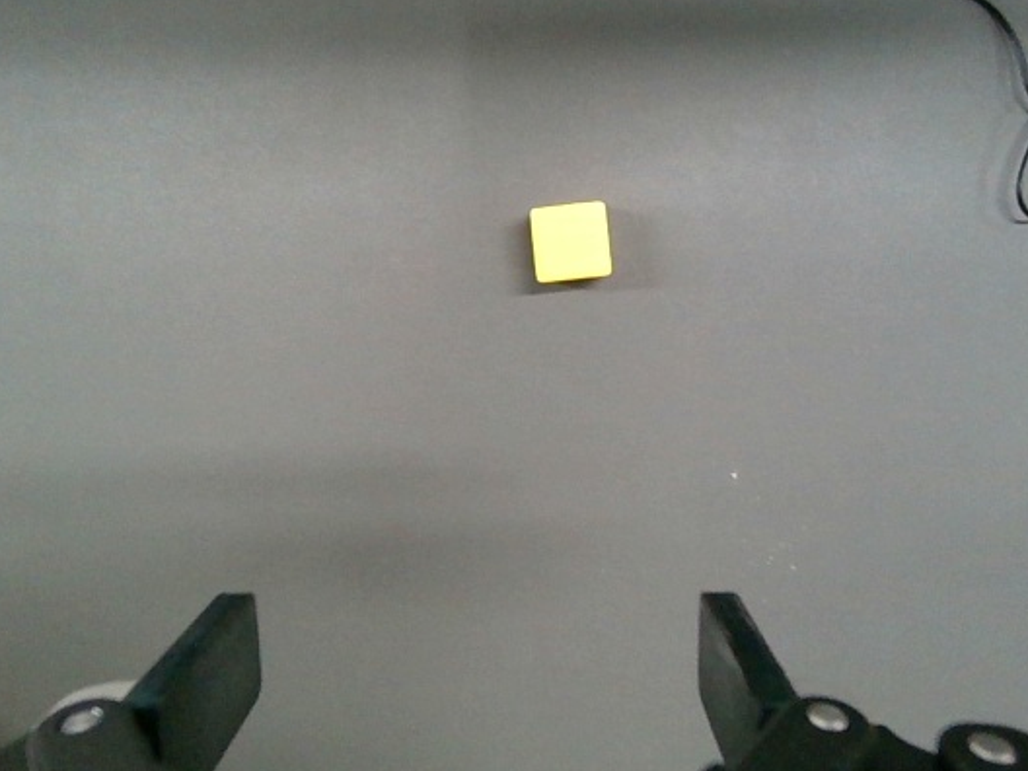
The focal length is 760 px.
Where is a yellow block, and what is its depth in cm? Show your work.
Pixel: (567, 232)
Endpoints: (534, 246), (608, 238)
Apparent size = √((608 − 534)² + (246 − 238)²) = 74 px
Actual size ≈ 4.9 cm
Depth = focal length × actual size / apparent size = 760 × 4.9 / 74 = 50.3 cm
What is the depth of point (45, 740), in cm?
10.1
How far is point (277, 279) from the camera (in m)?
0.571
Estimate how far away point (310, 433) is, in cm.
58.4
